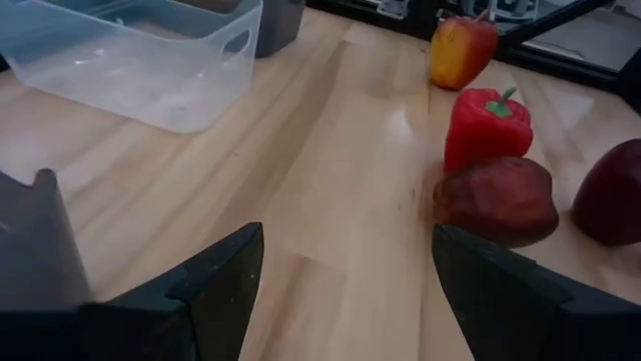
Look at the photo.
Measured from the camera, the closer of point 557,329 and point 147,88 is point 557,329.
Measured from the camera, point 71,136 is 24 cm away.
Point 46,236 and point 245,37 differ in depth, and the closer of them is point 46,236.
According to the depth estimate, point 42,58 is 25 cm from the camera.
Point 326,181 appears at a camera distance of 26 cm.
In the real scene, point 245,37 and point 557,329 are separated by 29 cm, point to point.
